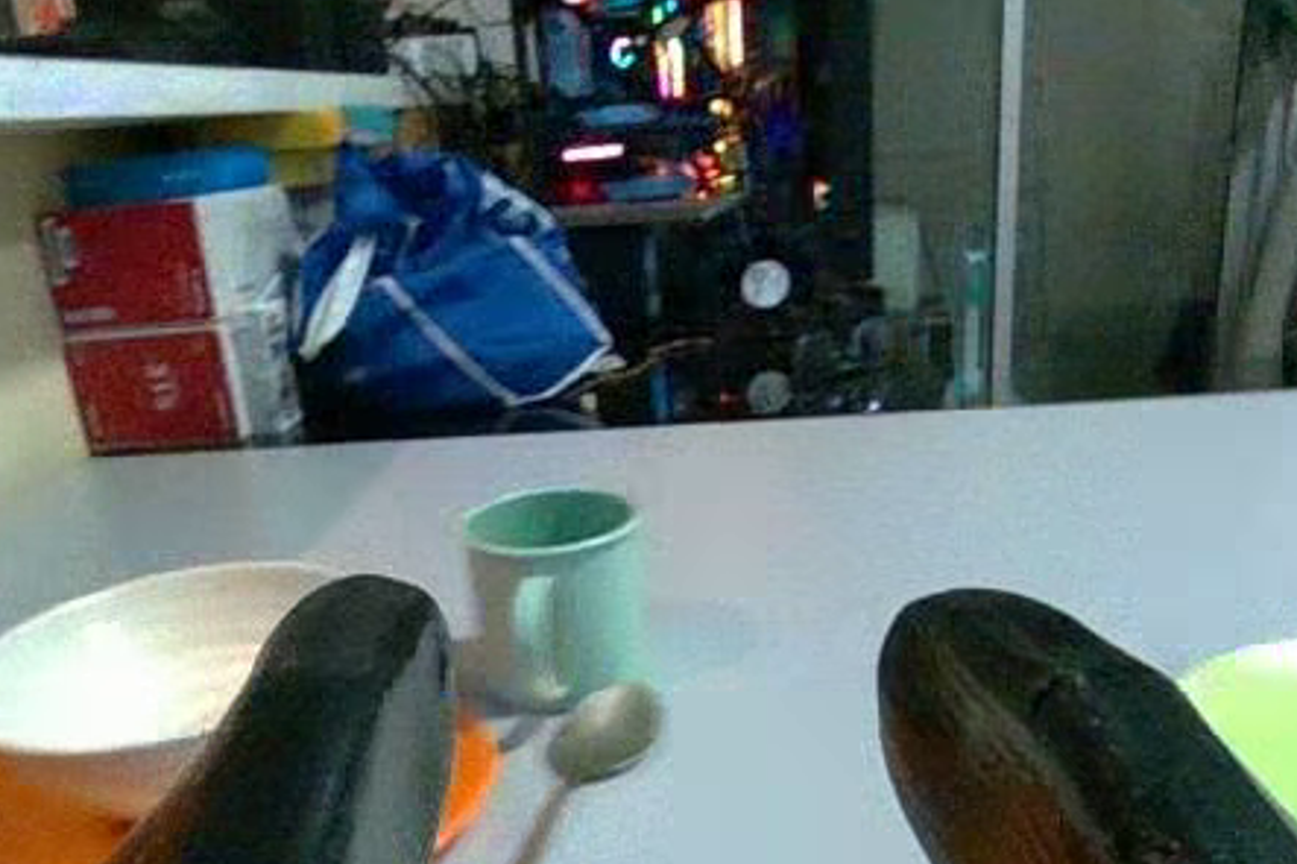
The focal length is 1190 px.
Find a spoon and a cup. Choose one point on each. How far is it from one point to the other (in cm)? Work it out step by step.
Spoon: at (610, 733), depth ≈ 48.6 cm
Cup: at (557, 557), depth ≈ 48.8 cm
Gap in the image plane ≈ 7.5 cm
Depth gap = 48.8 - 48.6 = 0.2 cm
Distance = √(gap in the image plane² + depth gap²) = √(7.5² + 0.2²) = 7.5 cm
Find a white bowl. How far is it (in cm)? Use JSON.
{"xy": [106, 689], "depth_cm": 49.1}
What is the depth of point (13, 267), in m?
0.95
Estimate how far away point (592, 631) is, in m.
0.51
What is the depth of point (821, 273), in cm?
119.2
